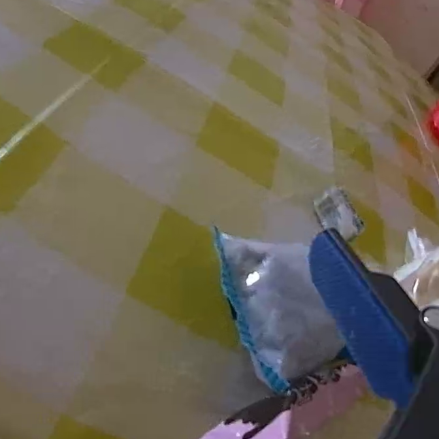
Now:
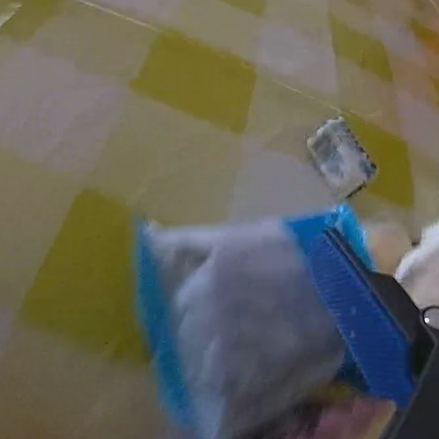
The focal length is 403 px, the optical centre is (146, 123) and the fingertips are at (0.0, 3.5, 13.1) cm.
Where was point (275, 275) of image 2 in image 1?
[305, 277]
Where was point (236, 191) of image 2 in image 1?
[268, 227]
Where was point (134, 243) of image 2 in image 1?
[215, 243]
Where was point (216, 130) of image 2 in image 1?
[254, 184]
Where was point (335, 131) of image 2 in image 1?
[336, 195]
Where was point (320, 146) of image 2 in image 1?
[324, 206]
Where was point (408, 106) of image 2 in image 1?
[385, 193]
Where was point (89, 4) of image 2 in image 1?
[160, 71]
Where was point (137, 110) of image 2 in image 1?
[200, 159]
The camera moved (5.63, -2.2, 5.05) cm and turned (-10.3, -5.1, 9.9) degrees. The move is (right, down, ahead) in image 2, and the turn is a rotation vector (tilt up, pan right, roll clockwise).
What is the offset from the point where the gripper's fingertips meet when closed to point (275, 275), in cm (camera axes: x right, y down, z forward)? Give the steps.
Match in image 1: (305, 277)
Lens distortion: significant, but it mostly cancels in the depth
With the camera's turn undone = (305, 277) rotated by (10.3, 5.1, -9.9) degrees = (358, 171)
Parallax in y = 171 - 275 = -104 px
Pixels from centre = 171 - 123 = 48 px
Depth = (focal length × move down - pixels from centre × move ahead) / parallax = (403 × (-2.2) - 48 × 5.05) / (-104) = (-886.6 - 242.4) / (-104) = -1129 / (-104) = 10.9 cm
Right of the camera ≈ 3.8 cm
Down from the camera ≈ 4.5 cm
From the fingertips = (right, down, depth) - fingertips = (3.8, 4.5, 10.9) - (0.0, 3.5, 13.1) = (3.8, 1.0, -2.2) cm
Between the fingers? maybe
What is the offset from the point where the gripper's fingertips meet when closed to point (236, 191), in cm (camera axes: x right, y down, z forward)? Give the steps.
Match in image 1: (268, 227)
Lens distortion: too large to triangulate
Depth by eye ≈ 16.7 cm
Right of the camera = (x - centre x) × depth / focal length = (236 - 146) × 16.7 / 403 = 3.7 cm
Down from the camera = (y - centre y) × depth / focal length = (191 - 123) × 16.7 / 403 = 2.8 cm
From the fingertips = (right, down, depth) - fingertips = (3.7, 2.8, 16.7) - (0.0, 3.5, 13.1) = (3.7, -0.7, 3.6) cm
Between the fingers? no
